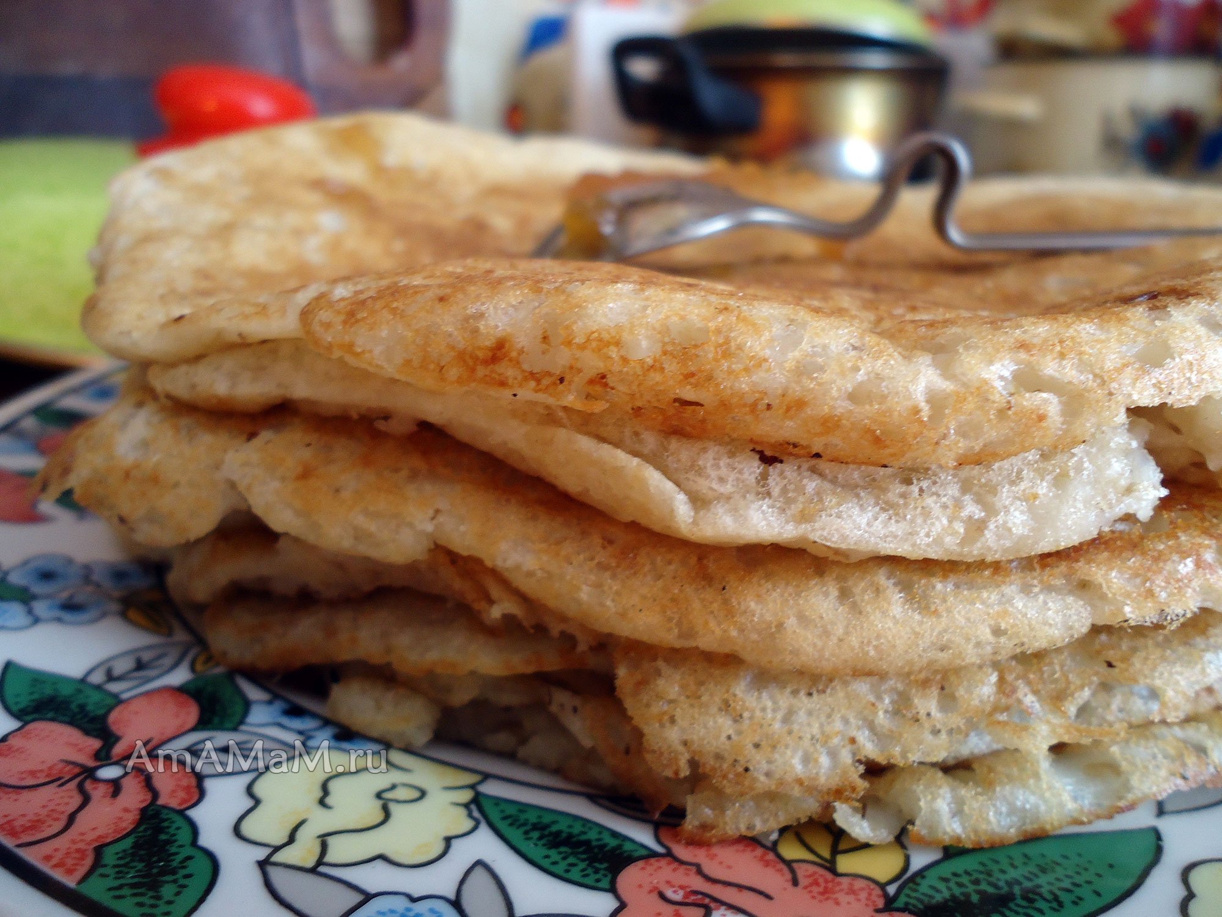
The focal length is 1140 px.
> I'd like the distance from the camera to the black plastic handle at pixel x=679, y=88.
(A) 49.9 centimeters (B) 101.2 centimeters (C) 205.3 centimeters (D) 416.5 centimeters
(A) 49.9 centimeters
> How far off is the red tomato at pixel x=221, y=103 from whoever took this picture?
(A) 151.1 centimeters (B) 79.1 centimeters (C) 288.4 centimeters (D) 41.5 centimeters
(D) 41.5 centimeters
